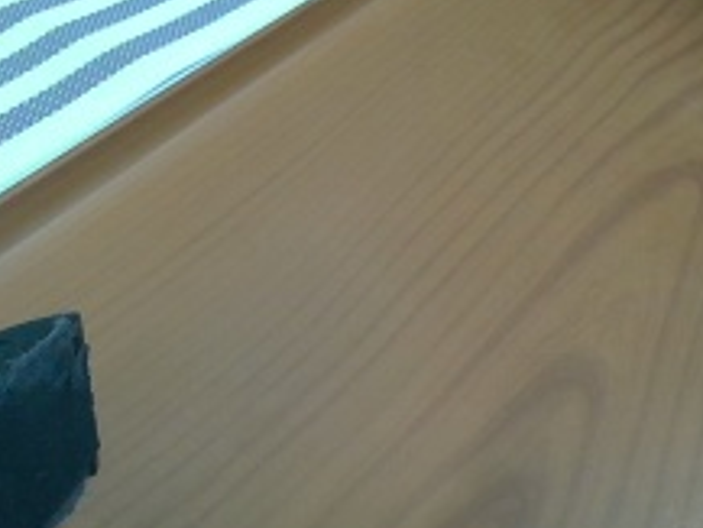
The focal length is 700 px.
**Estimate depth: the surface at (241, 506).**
144mm.

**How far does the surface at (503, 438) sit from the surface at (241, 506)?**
61mm.

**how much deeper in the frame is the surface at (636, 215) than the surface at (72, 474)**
131mm.

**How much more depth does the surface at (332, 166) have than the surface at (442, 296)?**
29mm.

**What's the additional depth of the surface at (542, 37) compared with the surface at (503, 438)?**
116mm.

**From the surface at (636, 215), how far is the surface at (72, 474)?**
182mm.

